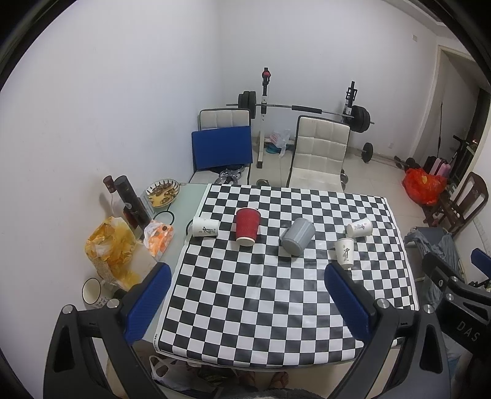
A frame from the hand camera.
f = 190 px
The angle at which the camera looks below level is 45 degrees.
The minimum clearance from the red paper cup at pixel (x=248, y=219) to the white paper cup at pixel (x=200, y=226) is 6.5 centimeters.
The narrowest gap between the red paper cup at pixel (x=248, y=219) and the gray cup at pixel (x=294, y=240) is 8.0 centimeters.
